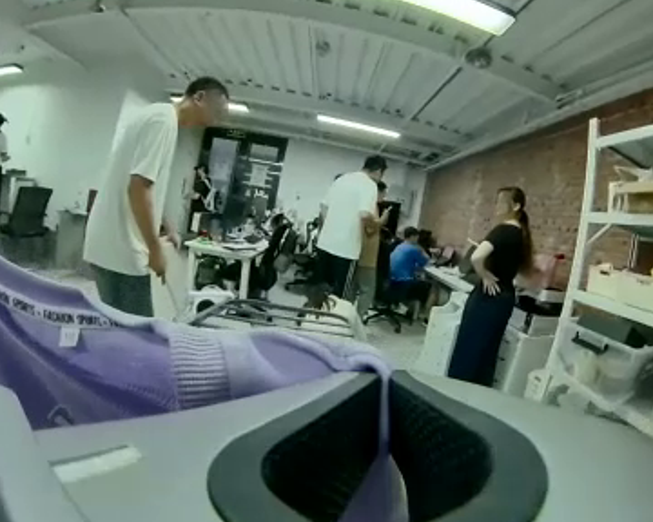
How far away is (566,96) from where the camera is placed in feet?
5.007

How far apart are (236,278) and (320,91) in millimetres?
2656

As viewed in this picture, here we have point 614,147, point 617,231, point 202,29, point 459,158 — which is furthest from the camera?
point 459,158

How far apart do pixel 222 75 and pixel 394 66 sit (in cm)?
241.4

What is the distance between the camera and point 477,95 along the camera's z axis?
2407mm

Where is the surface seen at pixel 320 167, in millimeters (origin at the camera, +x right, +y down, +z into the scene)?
(-150, -1703, 4861)

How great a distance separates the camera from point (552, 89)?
1.676 meters

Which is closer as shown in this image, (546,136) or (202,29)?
(546,136)

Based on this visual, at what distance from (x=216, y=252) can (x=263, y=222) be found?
4.988 feet

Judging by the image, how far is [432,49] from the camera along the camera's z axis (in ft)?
5.517

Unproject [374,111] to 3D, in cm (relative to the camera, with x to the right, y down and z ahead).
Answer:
(63.8, -218.3, 358.6)

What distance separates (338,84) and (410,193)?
2.445m

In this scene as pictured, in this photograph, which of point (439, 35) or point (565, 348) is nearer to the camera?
point (565, 348)

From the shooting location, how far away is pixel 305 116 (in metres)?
4.157

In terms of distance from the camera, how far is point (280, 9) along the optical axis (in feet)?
5.431

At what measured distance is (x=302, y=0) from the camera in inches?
64.33

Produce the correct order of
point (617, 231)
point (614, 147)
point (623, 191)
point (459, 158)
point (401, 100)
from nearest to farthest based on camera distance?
point (623, 191)
point (614, 147)
point (617, 231)
point (401, 100)
point (459, 158)

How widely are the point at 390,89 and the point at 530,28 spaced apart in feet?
6.056

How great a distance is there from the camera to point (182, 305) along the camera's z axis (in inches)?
108.86

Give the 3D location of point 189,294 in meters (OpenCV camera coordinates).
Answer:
(-1.212, 0.303, 2.383)

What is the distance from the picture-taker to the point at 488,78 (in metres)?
2.043

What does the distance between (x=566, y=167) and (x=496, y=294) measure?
1.443 metres

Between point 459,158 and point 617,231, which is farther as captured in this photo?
point 459,158
